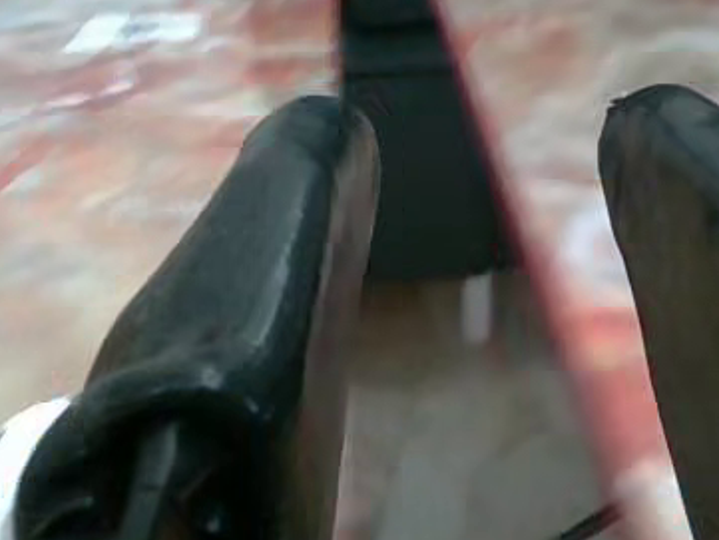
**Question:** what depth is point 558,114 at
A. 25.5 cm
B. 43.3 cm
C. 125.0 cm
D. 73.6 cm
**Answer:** B

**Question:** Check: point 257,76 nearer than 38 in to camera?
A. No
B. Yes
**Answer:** B

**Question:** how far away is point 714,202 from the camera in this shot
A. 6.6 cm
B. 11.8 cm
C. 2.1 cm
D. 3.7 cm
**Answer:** A

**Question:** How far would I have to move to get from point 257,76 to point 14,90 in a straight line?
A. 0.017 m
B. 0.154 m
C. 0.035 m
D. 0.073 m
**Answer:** B

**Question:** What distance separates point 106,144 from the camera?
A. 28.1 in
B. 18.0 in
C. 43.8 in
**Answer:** B

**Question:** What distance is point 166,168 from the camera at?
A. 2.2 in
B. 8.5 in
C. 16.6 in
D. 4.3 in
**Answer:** C

